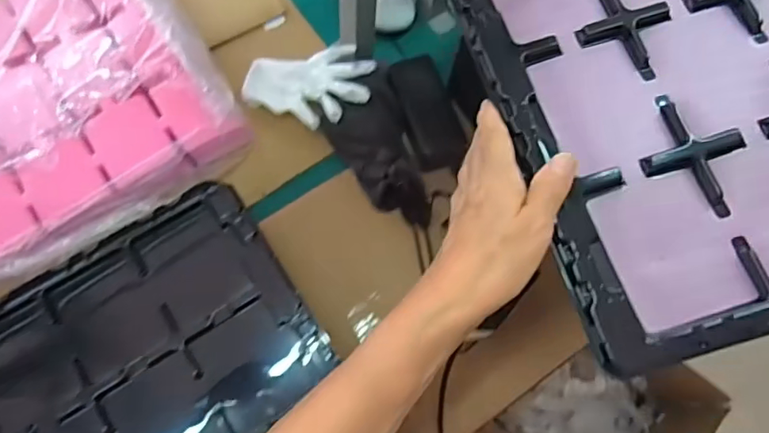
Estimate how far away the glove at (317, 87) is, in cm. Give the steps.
Opposite edges: (241, 92), (376, 66)
Physical size ≈ 16.1 cm
Size in the image = √((376 - 241)² + (92 - 66)²) = 137 px
Focal length ≈ 550 px
Depth = focal length · physical size / size in the image = 550 · 16.1 / 137 = 64.6 cm
